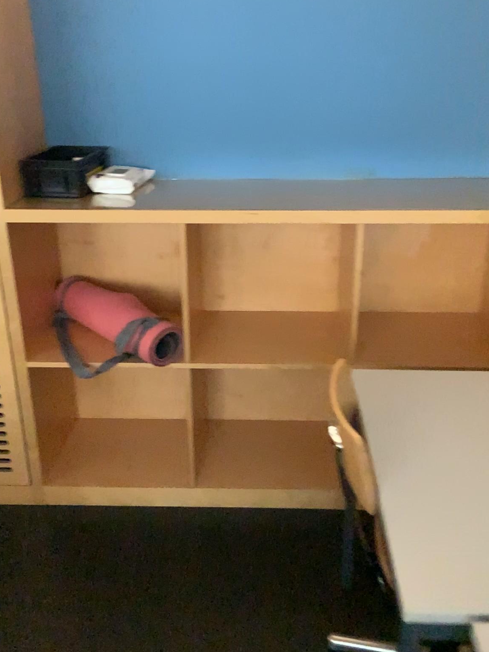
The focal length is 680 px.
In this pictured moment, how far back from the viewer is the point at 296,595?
2051 millimetres

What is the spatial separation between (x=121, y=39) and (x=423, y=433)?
1.59 metres

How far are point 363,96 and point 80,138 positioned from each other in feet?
3.25

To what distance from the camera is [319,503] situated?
93.4 inches

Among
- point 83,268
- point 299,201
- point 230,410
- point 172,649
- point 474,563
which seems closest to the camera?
point 474,563

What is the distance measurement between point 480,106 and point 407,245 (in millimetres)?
540

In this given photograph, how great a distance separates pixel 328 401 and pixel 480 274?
761 millimetres

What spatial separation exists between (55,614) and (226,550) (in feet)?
1.79

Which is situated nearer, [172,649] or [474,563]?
[474,563]

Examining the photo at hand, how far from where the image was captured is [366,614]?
1974 millimetres

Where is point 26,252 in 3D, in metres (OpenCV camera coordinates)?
(-0.73, -0.25, 2.27)

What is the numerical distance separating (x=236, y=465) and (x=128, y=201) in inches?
41.5

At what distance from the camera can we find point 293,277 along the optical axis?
2.53 metres

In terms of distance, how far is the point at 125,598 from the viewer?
2.04m

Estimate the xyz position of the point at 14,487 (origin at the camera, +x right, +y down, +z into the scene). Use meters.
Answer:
(-0.81, 0.57, 2.42)

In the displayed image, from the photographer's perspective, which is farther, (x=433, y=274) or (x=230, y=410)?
(x=230, y=410)

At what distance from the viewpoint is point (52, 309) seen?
2390 mm

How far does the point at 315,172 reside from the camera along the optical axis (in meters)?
2.36

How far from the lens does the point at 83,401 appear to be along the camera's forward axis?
277 cm

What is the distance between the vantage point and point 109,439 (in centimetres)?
264

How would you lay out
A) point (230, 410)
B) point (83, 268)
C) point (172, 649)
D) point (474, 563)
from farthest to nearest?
point (230, 410) → point (83, 268) → point (172, 649) → point (474, 563)

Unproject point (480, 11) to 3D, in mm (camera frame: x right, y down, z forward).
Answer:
(761, -1014, 2121)
